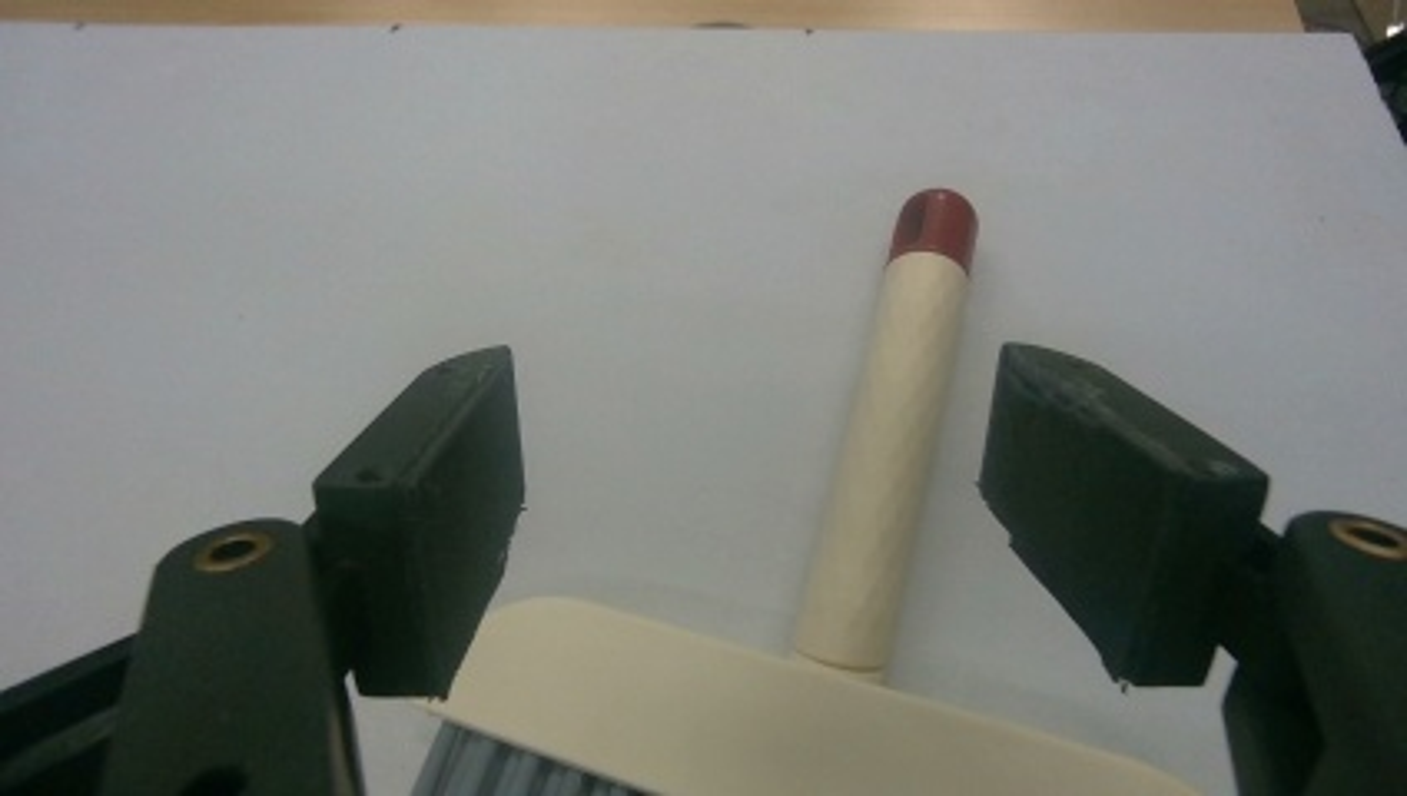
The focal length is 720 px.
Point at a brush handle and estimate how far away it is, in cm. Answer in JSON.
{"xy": [847, 621], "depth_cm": 16.3}
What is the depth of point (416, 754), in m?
0.159
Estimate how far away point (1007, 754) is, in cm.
14.5
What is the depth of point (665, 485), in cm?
19.0
